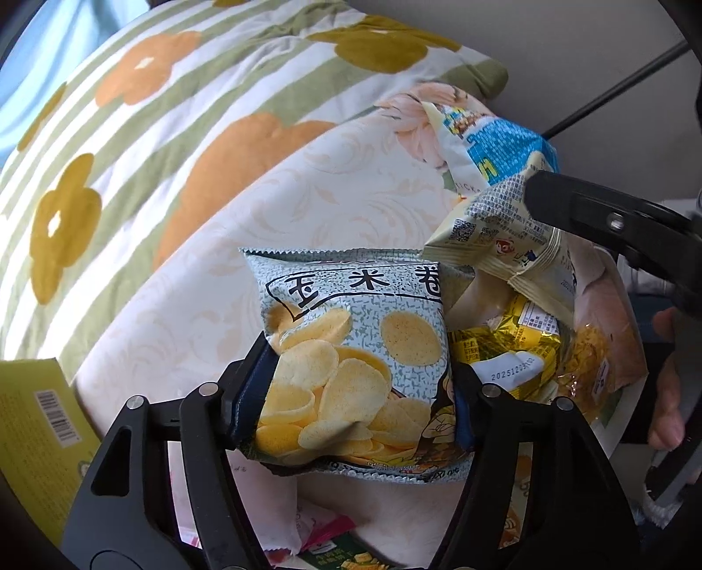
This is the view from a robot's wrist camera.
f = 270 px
**Question:** Which of the spot at [127, 315] and the spot at [398, 349] is the camera farther from?
**Answer:** The spot at [127, 315].

**Question:** Give an estimate of the distance between the chip bag near [355, 373] and the spot at [156, 365]. Round it.
**Answer:** 13 cm.

**Question:** The spot at [370, 185] and the spot at [479, 381]: which is further from the camera?
**Answer:** The spot at [370, 185].

**Question:** Say which is nearer to the lens: the spot at [411, 201] or the chip bag near [355, 373].
**Answer:** The chip bag near [355, 373].

